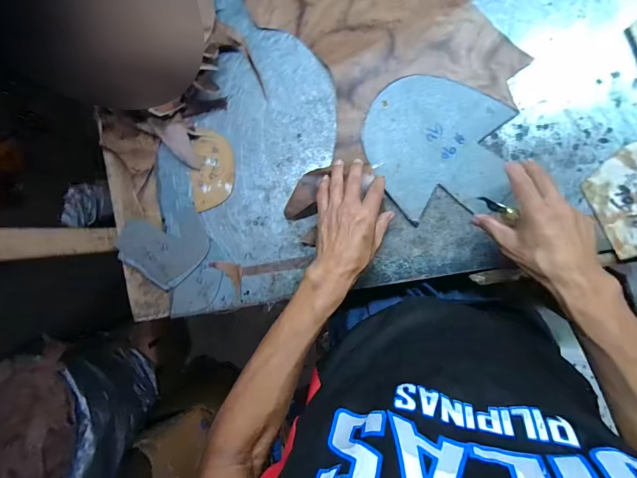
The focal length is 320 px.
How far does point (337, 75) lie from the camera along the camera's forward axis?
482 mm

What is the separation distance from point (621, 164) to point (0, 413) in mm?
1572

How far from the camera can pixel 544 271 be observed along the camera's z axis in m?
0.338

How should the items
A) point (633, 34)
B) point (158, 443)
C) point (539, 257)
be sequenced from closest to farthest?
point (539, 257), point (633, 34), point (158, 443)

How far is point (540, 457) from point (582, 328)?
157 mm

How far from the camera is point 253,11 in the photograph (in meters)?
0.501

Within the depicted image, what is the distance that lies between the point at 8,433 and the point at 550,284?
4.749ft

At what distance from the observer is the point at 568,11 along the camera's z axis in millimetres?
449

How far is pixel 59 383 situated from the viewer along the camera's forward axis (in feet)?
3.008

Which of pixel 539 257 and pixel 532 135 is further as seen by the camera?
pixel 532 135

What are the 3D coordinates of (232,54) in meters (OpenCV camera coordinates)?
(-0.134, -0.287, 0.502)

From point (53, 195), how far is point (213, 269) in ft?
3.448

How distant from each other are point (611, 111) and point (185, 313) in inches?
26.93

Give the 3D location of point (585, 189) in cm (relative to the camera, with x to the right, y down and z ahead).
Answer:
(36.4, -6.8, 44.0)

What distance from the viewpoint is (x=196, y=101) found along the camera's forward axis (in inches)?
19.77

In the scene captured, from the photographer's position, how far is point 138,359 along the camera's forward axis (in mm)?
1171

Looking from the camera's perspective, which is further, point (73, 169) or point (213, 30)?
point (73, 169)

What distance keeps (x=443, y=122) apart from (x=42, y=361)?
1218mm

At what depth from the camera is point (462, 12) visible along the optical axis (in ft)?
1.509

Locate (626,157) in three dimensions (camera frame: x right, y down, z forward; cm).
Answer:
(41.2, -10.9, 43.0)

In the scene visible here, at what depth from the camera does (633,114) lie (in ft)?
1.421

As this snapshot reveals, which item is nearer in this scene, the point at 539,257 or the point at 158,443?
the point at 539,257

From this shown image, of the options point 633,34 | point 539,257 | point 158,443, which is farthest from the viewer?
point 158,443
